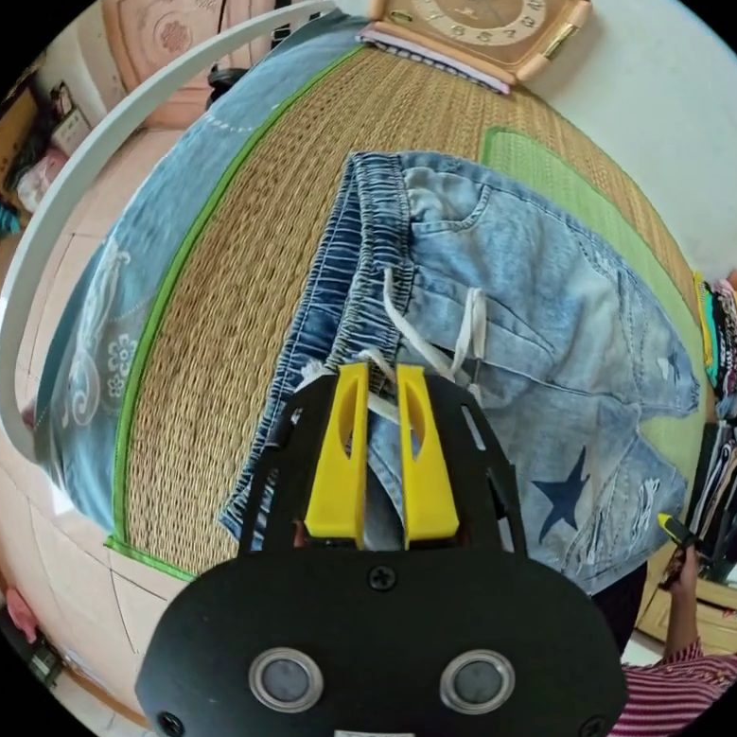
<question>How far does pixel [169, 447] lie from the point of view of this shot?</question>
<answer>about 17.1 centimetres</answer>
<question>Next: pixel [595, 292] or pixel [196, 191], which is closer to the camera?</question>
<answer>pixel [196, 191]</answer>
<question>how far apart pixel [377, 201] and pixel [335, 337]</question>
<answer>about 12.6 centimetres</answer>
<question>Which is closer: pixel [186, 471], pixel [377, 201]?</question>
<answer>pixel [186, 471]</answer>
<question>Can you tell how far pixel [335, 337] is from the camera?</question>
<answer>about 19.4 centimetres</answer>
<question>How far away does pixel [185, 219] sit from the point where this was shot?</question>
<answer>about 18.9 centimetres</answer>
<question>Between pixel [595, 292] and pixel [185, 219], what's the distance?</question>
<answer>about 47.7 centimetres</answer>
